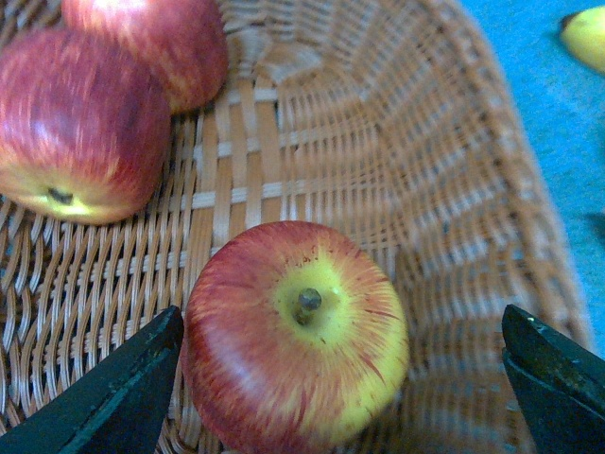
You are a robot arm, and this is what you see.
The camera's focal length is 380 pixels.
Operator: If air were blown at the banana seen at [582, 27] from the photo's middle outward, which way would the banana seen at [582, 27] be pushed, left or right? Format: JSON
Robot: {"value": "right"}
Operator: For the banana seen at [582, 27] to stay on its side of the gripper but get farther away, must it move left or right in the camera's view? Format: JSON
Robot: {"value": "right"}
